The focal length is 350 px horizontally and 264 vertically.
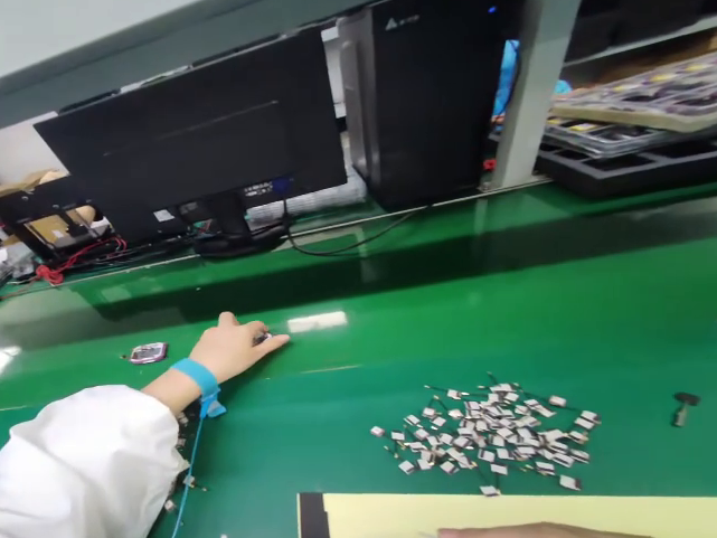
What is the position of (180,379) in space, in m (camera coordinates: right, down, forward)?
(-0.153, 0.131, 0.269)

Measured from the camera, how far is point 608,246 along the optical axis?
0.821m

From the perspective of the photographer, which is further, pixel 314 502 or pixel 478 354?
pixel 478 354

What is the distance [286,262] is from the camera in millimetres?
762

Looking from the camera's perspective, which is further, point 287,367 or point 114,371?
point 114,371

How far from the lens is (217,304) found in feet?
2.689

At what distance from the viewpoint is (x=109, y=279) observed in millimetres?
652

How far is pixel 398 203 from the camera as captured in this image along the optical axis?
2.233ft

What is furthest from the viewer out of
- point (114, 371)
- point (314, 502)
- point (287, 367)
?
point (114, 371)

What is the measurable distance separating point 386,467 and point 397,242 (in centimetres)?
47.4

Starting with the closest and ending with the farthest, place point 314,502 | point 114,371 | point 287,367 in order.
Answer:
point 314,502
point 287,367
point 114,371

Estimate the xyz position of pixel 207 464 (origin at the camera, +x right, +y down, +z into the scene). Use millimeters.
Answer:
(-123, 226, 256)

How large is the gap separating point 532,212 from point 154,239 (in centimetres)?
68.6

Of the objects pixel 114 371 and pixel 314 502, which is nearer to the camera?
pixel 314 502

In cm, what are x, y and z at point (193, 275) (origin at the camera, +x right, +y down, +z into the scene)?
(-36.7, 1.5, 73.4)

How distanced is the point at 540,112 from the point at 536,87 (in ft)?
0.145

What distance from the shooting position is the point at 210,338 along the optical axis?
1.098 ft

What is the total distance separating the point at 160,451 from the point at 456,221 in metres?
0.661

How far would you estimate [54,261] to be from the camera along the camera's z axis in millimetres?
627

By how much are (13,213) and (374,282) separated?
0.822 meters

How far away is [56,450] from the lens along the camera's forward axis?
0.551 feet

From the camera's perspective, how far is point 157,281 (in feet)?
2.373

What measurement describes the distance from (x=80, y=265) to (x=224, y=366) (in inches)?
23.40
